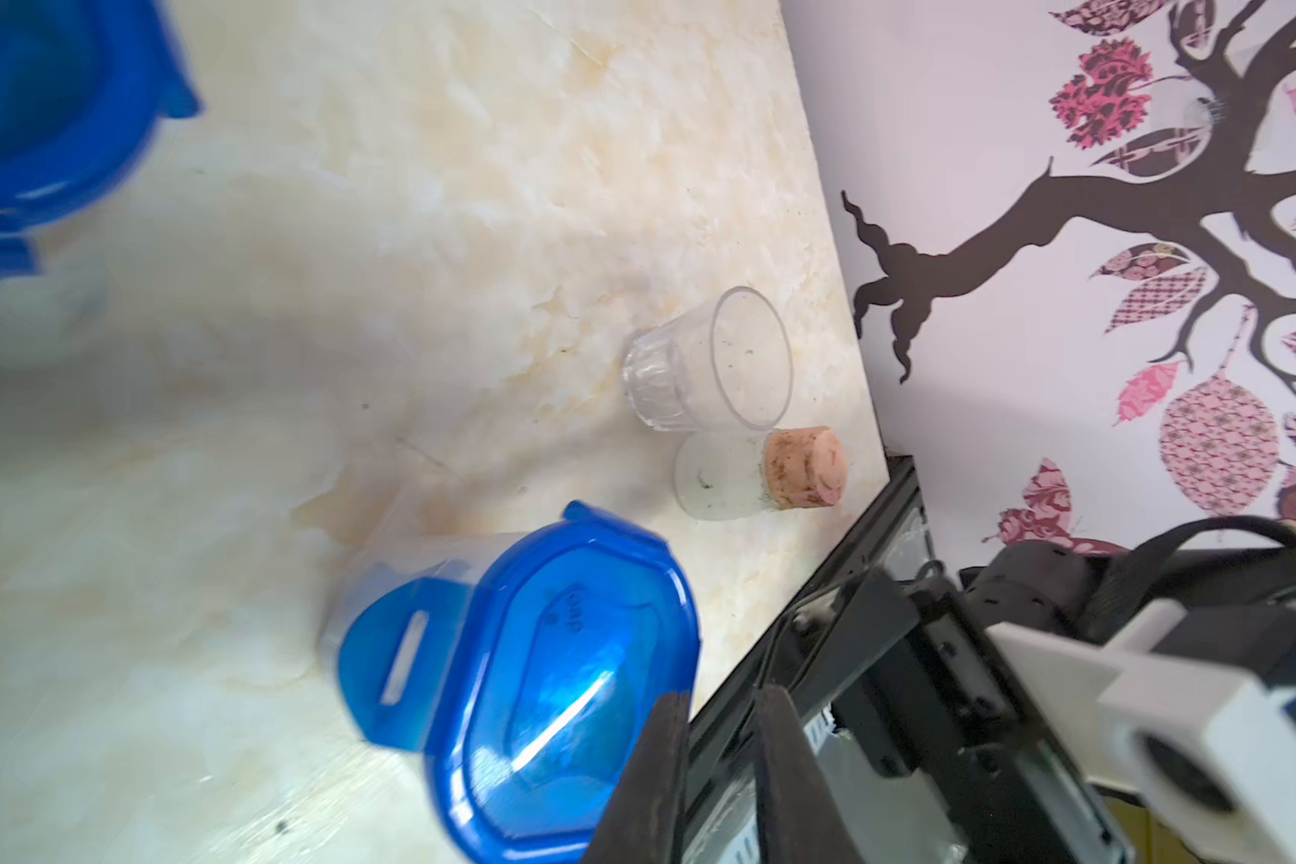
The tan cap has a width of 55 mm.
